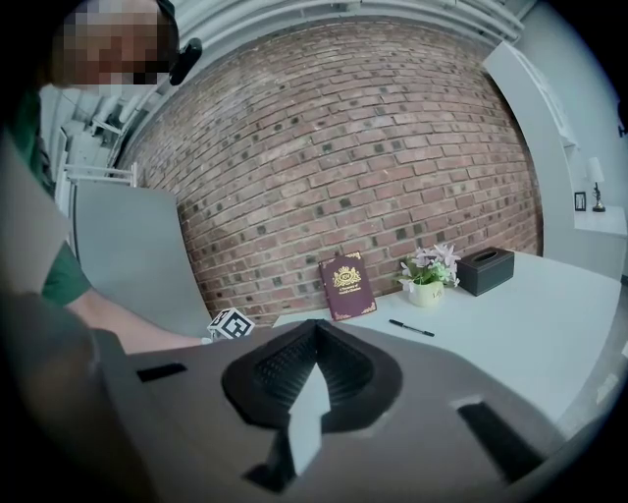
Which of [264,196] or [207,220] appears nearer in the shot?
[264,196]

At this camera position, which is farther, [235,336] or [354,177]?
[354,177]

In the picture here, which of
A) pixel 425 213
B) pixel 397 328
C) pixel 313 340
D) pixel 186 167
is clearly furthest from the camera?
pixel 186 167

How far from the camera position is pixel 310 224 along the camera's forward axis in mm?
583

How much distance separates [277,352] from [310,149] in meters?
0.651

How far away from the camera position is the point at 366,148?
51.3cm

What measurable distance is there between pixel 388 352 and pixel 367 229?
1.754 feet

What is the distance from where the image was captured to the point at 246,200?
0.605m

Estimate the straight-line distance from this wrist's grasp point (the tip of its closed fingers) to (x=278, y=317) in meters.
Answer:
0.651

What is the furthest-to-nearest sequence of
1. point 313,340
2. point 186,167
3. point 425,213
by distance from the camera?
point 186,167
point 425,213
point 313,340

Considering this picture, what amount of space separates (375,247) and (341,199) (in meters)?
0.226

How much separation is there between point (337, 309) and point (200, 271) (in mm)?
745

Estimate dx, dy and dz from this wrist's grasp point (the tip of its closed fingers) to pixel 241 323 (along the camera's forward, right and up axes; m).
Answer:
(0.182, -0.159, -0.120)

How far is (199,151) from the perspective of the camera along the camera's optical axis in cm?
60.2

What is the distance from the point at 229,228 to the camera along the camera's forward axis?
24.92 inches

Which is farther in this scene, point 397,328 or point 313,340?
point 397,328

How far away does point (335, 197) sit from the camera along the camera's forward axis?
1.833 ft

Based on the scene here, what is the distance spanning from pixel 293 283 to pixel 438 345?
1.775ft

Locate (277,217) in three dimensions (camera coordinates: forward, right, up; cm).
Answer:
(59.8, -16.3, 11.8)

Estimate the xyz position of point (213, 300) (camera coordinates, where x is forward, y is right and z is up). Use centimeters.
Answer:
(70.6, -57.7, -30.2)

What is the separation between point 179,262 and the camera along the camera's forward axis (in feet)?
1.814

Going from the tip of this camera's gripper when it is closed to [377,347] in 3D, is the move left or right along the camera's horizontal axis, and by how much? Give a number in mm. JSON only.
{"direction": "right", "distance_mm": 39}

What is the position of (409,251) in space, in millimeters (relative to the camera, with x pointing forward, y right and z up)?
(544, 376, -20)

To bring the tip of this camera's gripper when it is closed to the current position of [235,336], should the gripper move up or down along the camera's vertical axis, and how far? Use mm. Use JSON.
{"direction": "down", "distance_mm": 137}

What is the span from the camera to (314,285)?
2.016 feet

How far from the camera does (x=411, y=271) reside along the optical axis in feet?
1.504

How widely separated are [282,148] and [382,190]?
44.4cm
